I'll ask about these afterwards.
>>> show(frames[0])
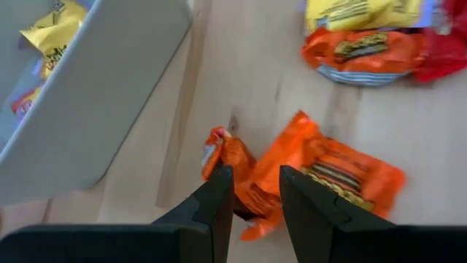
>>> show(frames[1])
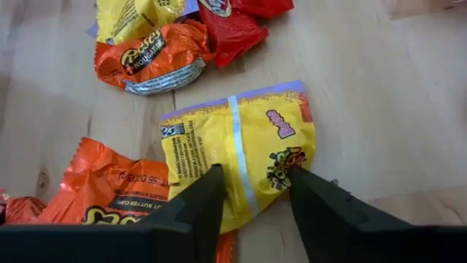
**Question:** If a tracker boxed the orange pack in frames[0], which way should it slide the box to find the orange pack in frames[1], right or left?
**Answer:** left

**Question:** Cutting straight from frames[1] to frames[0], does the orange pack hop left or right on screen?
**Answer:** right

